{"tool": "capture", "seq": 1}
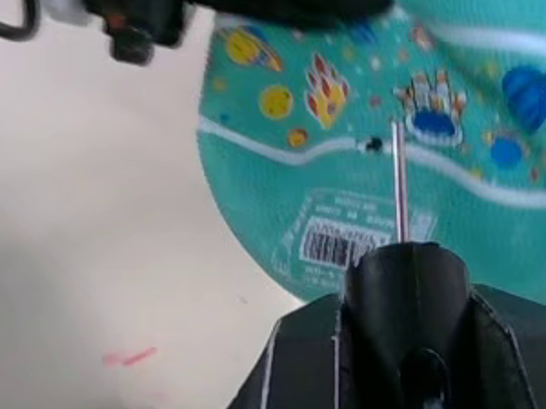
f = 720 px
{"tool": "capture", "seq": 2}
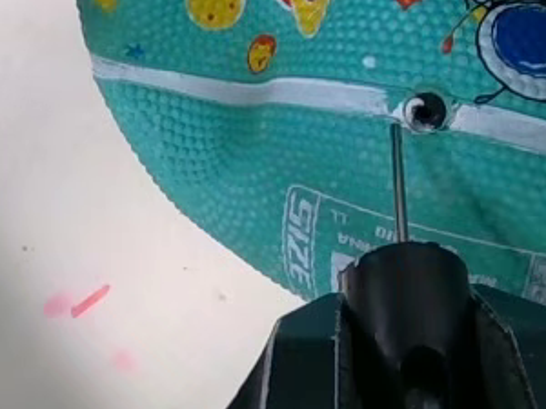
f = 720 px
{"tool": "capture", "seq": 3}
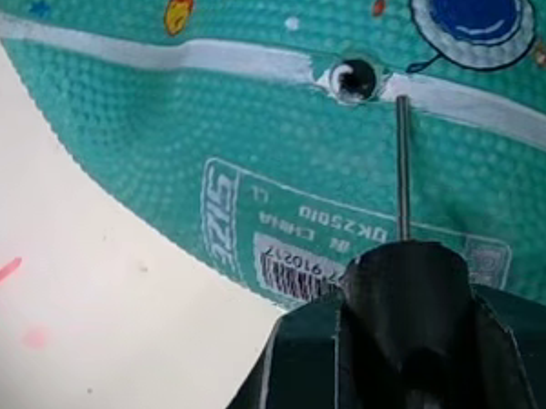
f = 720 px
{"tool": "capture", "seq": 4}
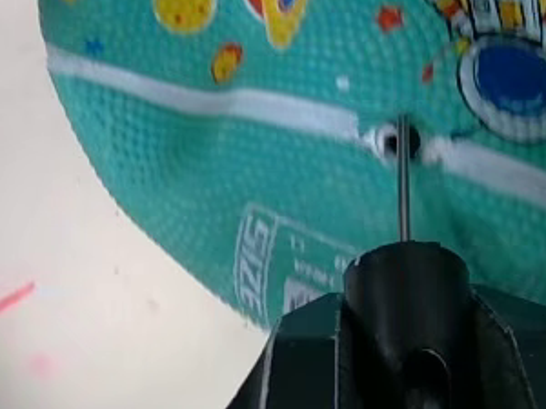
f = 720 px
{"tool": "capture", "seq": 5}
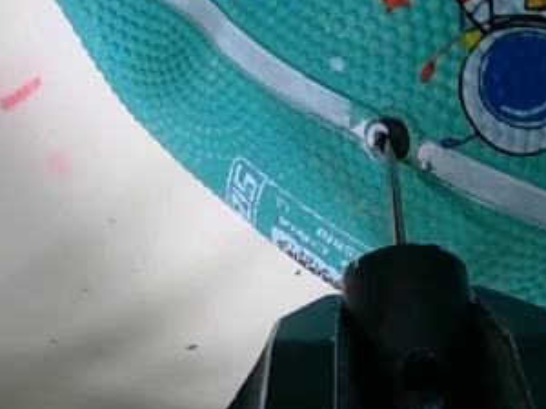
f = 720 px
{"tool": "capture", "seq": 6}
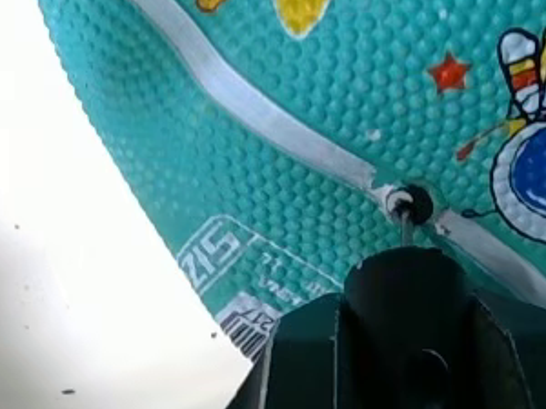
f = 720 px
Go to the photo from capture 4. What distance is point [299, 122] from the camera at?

Approximately 13.1 centimeters

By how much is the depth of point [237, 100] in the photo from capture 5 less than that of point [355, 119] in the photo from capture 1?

11.7 centimeters

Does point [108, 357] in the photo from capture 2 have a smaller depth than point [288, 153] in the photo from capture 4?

No

